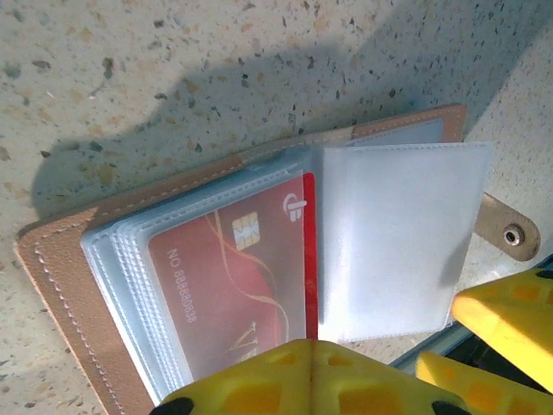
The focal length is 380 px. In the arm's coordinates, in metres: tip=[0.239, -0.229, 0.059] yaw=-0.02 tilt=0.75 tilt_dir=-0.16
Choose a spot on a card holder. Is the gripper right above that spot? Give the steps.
Card holder: at (52, 281)
Spot straight below the gripper: (233, 288)
Error right in the image ≈ -0.041 m
Error up in the image ≈ 0.020 m
Image right, in the arm's axes = (cos(yaw), sin(yaw)) = (cos(-0.02), sin(-0.02)) = (1.000, -0.020)
Image up, in the arm's axes = (-sin(yaw), cos(yaw)) = (0.020, 1.000)
Move = error right × image right + error up × image up = -0.041 × (1.000, -0.020) + 0.020 × (0.020, 1.000) = (-0.041, 0.021) m
Target = tip + move = (0.239, -0.229) + (-0.041, 0.021) = (0.198, -0.208) m
Distance to move = √((-0.041)² + 0.021²) = 0.046 m
Lined up (within 0.02 m)? 0.046 ≥ 0.02, so no
